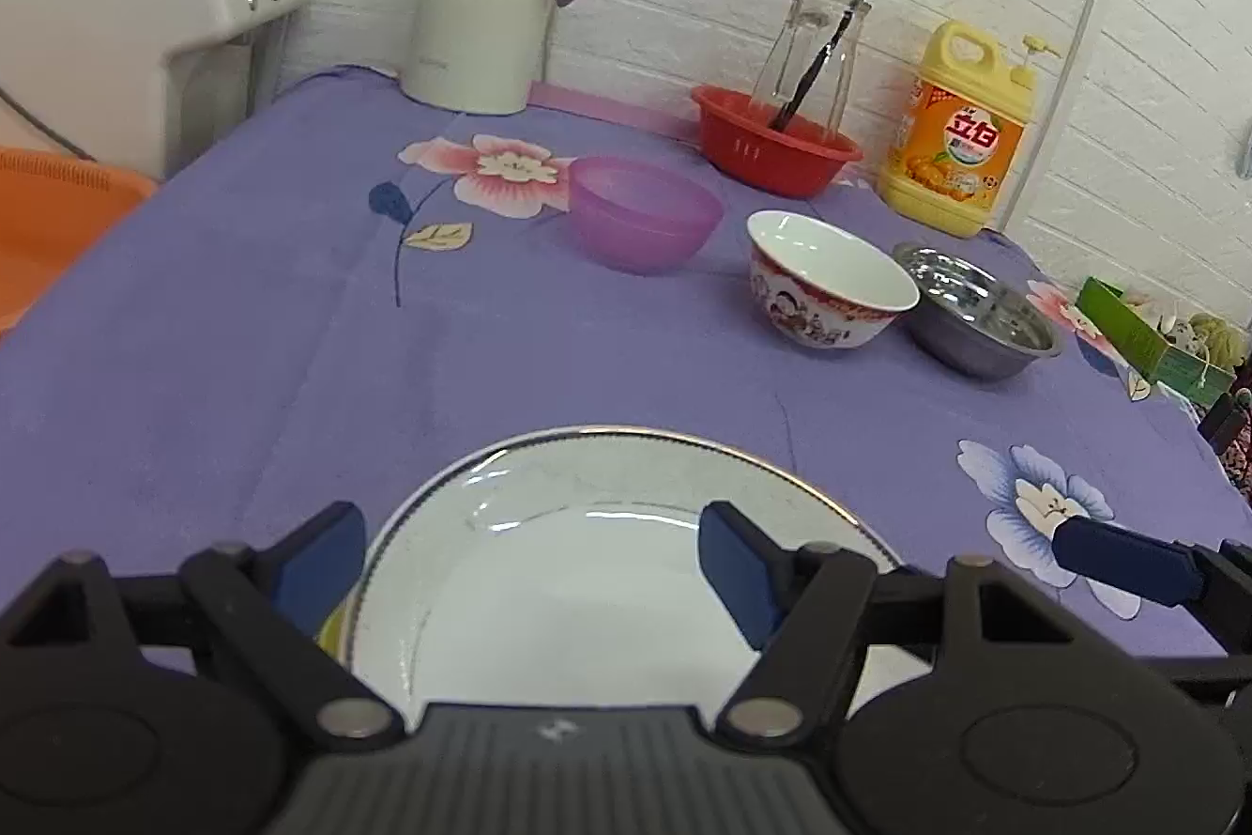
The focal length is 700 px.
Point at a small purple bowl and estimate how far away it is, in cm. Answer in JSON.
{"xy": [637, 217], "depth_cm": 38.5}
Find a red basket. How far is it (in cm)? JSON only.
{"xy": [794, 166], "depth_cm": 61.0}
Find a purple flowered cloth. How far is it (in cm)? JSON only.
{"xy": [225, 369], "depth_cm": 26.1}
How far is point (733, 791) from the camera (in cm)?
4.9
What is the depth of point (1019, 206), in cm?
81.0
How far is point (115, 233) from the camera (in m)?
0.318
